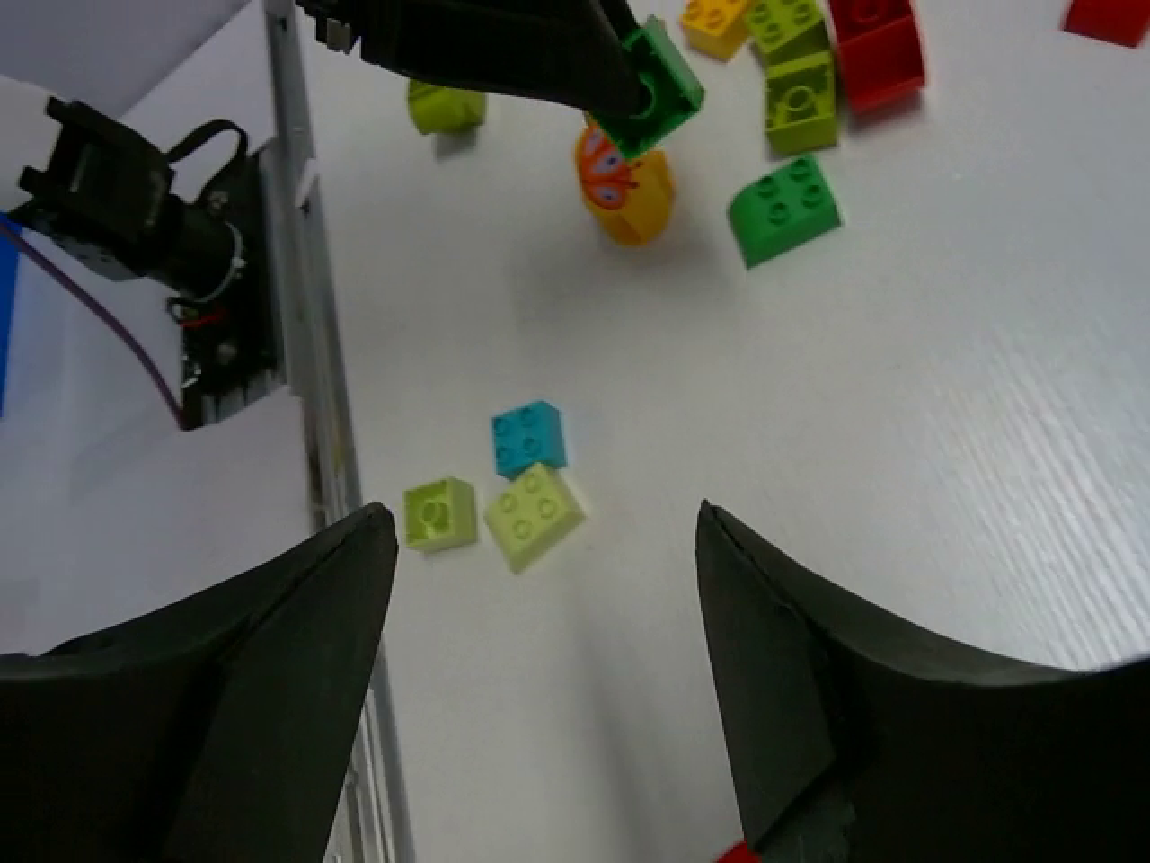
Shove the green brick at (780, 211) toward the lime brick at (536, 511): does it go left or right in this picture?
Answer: left
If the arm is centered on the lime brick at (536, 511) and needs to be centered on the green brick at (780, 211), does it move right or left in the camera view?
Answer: right
